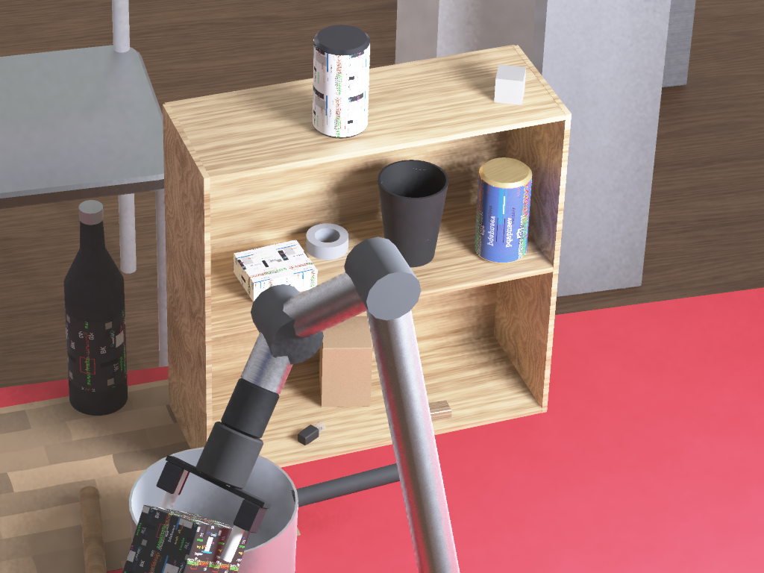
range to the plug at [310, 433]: 11 ft
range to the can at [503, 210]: 11 ft
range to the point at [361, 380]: 12 ft
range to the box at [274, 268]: 11 ft
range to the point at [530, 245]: 11 ft
